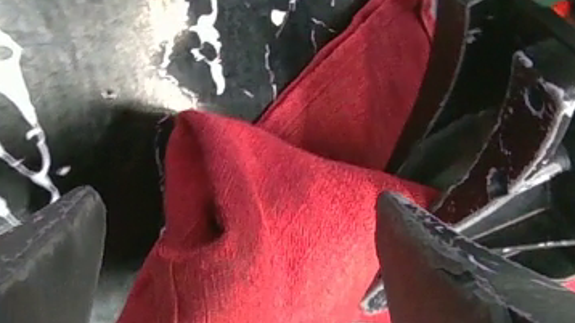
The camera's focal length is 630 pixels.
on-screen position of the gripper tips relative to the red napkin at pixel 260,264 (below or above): Above.
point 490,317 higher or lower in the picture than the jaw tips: Lower.
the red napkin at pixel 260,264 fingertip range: 2.2 cm.
